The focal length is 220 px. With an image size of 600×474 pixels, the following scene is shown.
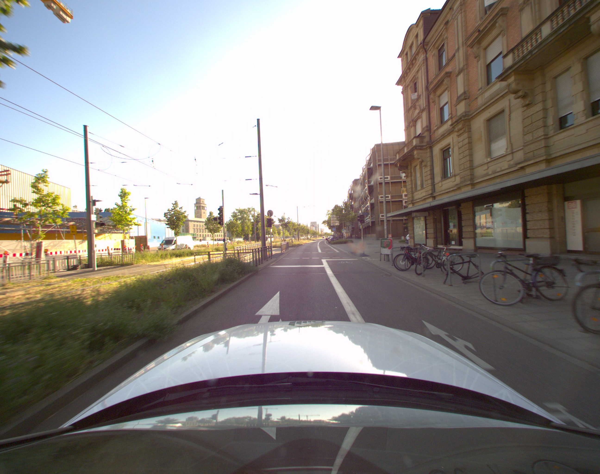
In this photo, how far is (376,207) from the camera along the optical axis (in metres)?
49.9

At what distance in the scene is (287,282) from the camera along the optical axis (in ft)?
24.6

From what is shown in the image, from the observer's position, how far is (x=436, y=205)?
50.4 feet

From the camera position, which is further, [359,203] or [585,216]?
[359,203]

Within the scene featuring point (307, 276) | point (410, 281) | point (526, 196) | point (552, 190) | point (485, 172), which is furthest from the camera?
point (485, 172)

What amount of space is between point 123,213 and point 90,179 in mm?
15613

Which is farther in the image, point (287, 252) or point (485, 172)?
point (287, 252)

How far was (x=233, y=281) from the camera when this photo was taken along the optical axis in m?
7.26

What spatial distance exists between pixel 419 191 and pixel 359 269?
544 inches

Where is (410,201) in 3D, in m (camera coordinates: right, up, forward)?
(9.94, 3.16, 21.06)

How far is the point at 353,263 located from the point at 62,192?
81.8 metres

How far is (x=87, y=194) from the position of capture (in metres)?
15.6

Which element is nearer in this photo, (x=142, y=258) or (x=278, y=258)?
(x=278, y=258)

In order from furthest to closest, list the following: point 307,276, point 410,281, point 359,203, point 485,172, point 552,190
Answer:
1. point 359,203
2. point 485,172
3. point 552,190
4. point 307,276
5. point 410,281

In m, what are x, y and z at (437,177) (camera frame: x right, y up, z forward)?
(10.36, 4.44, 17.42)

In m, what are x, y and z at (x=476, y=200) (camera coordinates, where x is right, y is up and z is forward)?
(10.17, 2.07, 13.24)

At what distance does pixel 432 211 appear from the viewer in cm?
1781

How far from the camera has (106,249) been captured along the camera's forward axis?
26328mm

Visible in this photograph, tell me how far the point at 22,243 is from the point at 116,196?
9435 mm

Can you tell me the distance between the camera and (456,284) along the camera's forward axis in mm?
6286

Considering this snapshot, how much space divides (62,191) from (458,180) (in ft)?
282

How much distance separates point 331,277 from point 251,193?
386 inches

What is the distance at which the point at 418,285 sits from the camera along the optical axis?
6659 mm
